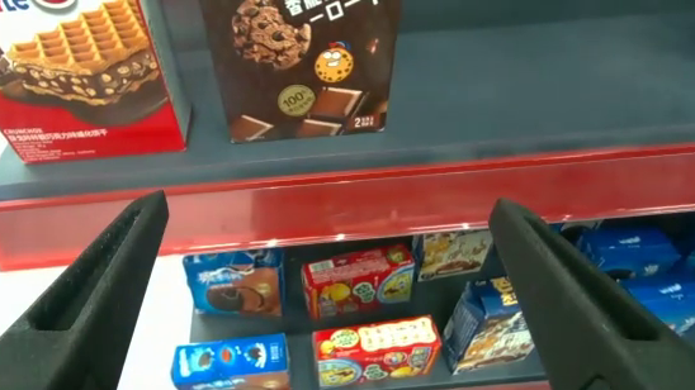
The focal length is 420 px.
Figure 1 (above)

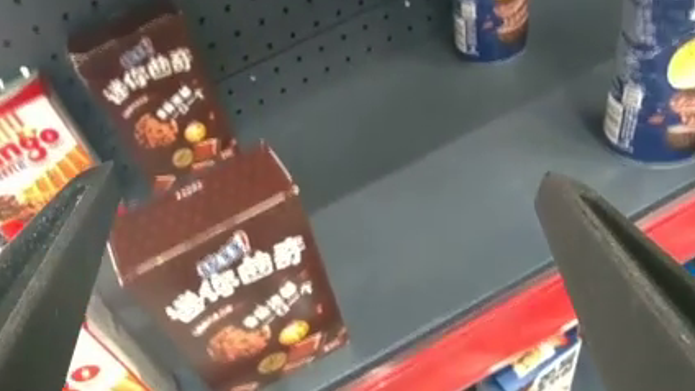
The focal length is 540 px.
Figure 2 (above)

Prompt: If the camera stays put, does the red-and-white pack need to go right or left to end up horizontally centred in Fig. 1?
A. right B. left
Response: A. right

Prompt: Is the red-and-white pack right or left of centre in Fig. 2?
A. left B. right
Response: A. left

